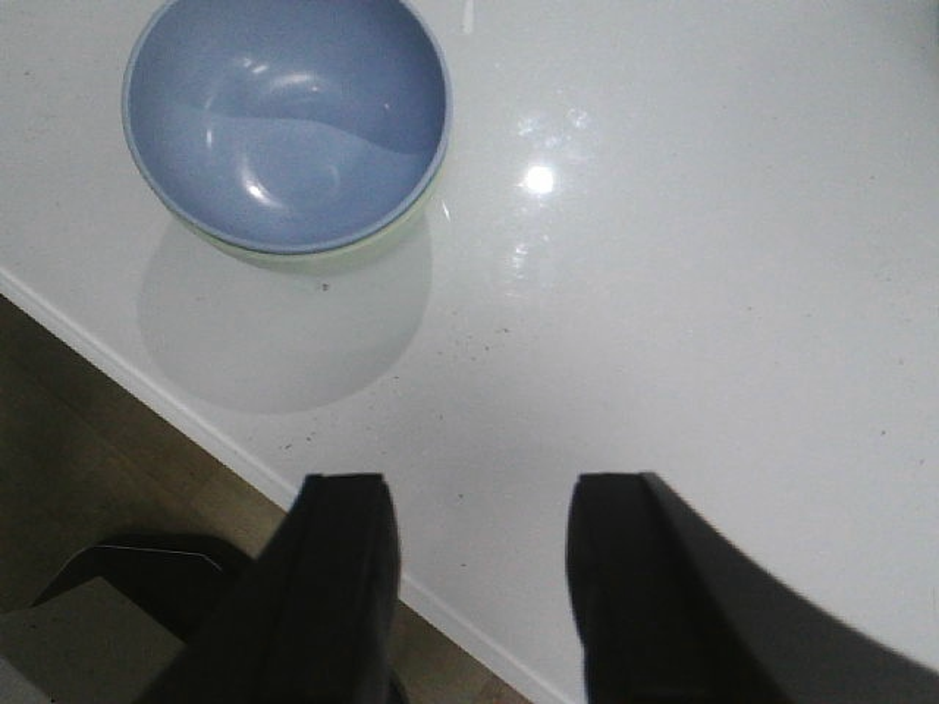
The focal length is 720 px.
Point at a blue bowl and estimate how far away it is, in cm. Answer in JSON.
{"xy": [288, 121], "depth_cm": 36.2}
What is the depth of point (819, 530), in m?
0.324
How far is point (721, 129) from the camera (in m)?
0.397
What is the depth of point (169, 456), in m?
0.950
